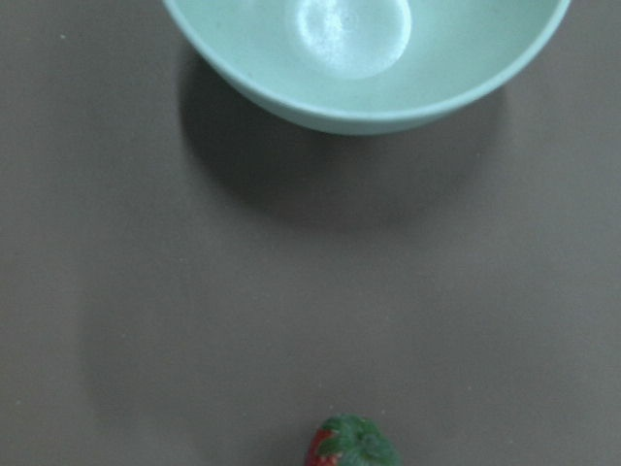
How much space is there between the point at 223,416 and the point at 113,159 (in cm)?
11.0

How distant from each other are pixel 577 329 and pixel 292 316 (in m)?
0.11

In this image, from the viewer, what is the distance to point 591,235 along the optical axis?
0.590 ft

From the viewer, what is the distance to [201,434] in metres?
0.17

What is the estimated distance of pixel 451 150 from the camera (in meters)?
0.18

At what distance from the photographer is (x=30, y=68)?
0.608 ft

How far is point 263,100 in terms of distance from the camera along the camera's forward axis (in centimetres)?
13.3

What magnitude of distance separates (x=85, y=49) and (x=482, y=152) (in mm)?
170

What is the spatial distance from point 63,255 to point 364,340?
0.12 m

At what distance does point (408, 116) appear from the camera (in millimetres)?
126

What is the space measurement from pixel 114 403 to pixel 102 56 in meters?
0.14

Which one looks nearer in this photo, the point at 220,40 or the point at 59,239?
the point at 220,40

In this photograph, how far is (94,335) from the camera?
170mm

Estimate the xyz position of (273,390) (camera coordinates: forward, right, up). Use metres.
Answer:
(0.168, -0.014, -0.060)

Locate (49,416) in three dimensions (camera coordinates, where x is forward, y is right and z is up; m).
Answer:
(0.166, -0.097, -0.069)

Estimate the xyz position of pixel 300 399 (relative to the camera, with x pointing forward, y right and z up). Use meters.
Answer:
(0.168, -0.004, -0.063)

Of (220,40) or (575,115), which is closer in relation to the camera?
(220,40)

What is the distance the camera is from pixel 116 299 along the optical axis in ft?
0.57

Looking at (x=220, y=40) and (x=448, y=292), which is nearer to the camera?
(x=220, y=40)

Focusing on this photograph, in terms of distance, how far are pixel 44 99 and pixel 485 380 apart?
0.21 m

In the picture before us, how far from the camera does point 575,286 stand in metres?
0.18
